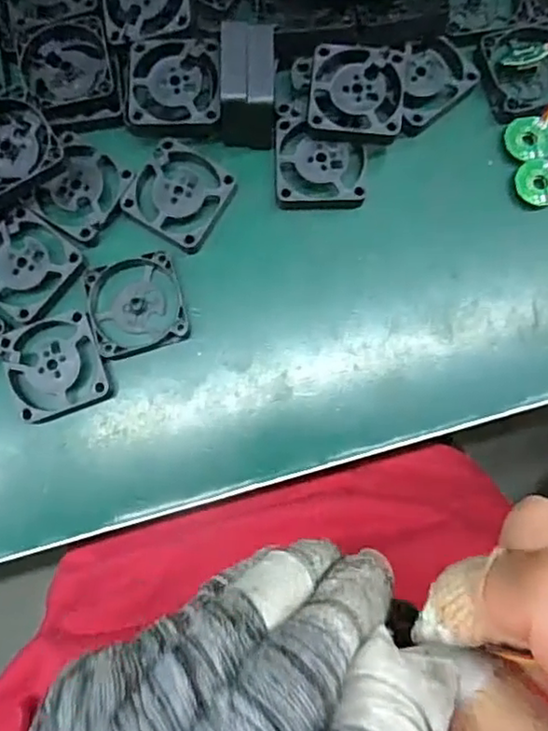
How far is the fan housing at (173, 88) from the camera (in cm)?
28.2
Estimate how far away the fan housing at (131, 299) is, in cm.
27.7
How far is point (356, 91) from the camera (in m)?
0.274
